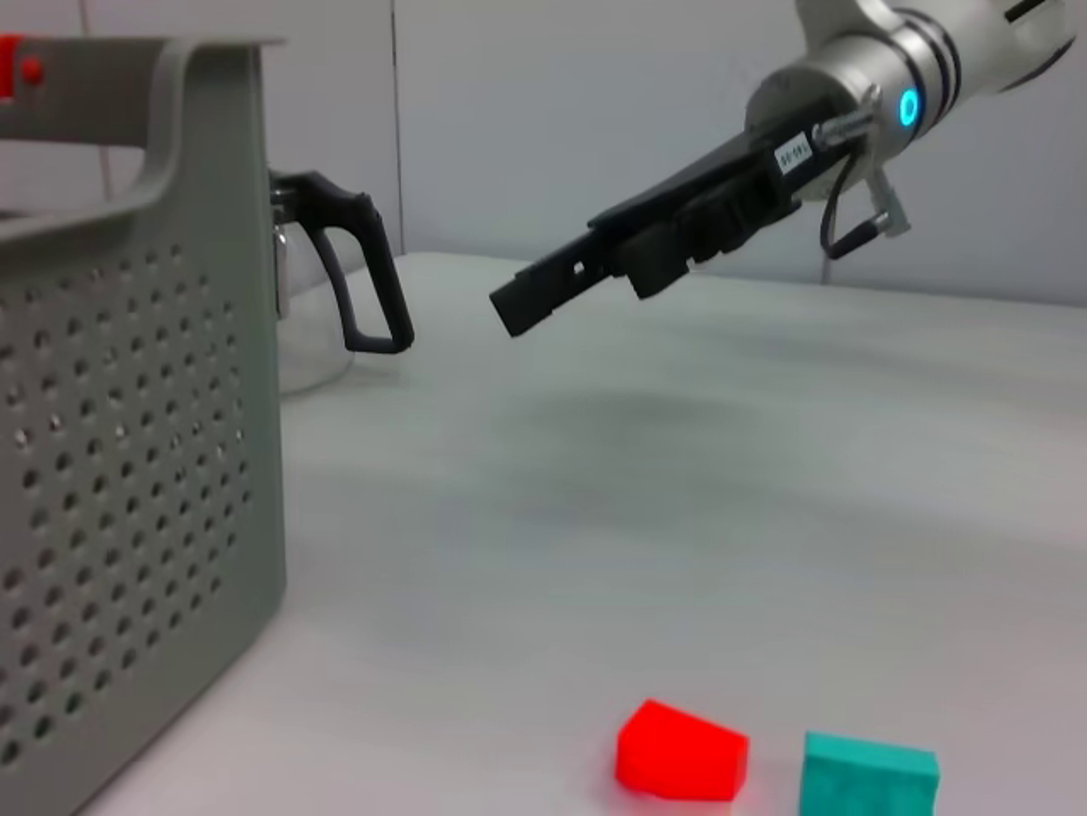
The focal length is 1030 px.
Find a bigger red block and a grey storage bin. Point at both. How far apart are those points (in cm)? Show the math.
Bigger red block: pixel (680, 752), depth ~ 28.5 cm
Grey storage bin: pixel (119, 512), depth ~ 26.7 cm
Gap across the image ~ 16.1 cm
Depth gap = 28.5 - 26.7 = 1.8 cm
Total distance = sqrt(gap across the image**2 + depth gap**2) = sqrt(16.1**2 + 1.8**2) = 16.2 cm
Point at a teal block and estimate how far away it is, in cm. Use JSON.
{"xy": [870, 784], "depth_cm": 25.7}
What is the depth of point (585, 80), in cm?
87.6
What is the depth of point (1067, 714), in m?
0.322
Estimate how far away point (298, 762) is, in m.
0.300
